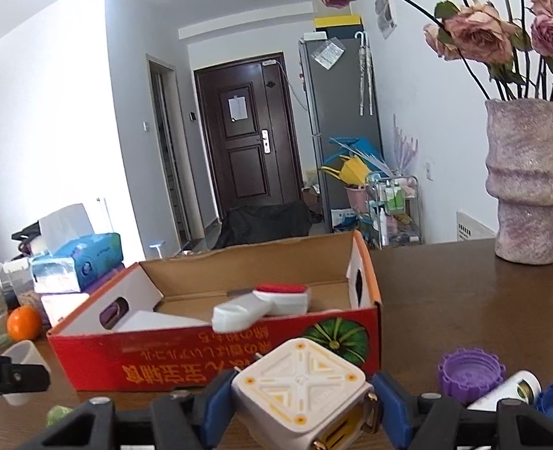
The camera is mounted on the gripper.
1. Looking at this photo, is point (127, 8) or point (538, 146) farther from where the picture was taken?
point (127, 8)
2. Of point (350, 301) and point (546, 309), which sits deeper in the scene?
point (350, 301)
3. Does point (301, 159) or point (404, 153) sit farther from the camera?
point (301, 159)
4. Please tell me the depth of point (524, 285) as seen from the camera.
~38.7 cm
